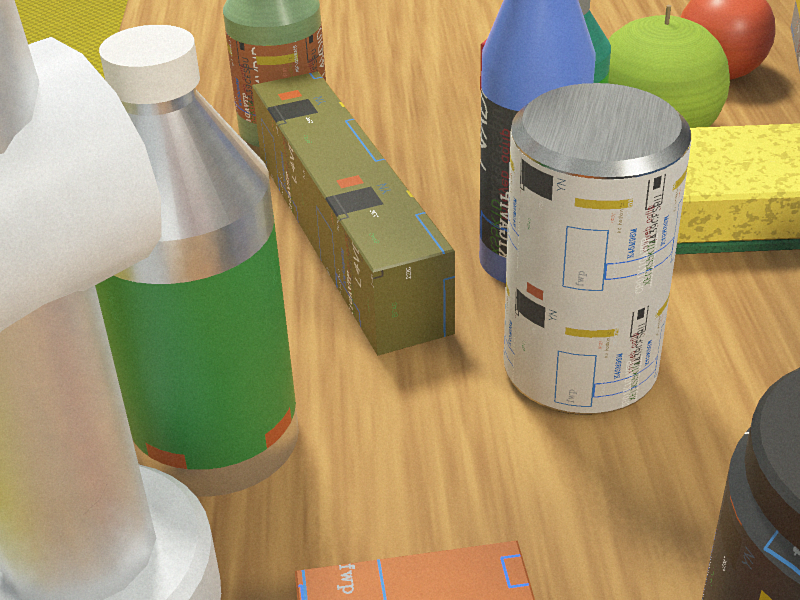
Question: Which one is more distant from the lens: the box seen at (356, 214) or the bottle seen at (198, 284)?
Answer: The box

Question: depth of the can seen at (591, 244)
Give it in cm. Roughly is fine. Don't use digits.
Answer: Forty-two centimetres

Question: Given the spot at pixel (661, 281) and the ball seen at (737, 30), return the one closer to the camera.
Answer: The spot at pixel (661, 281)

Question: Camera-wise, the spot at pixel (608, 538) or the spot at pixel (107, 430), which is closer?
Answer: The spot at pixel (107, 430)

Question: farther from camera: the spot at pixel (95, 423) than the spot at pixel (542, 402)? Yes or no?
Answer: No

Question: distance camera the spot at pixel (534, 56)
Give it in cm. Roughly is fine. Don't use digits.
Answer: Forty-eight centimetres

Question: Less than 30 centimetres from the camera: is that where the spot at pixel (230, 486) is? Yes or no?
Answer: No

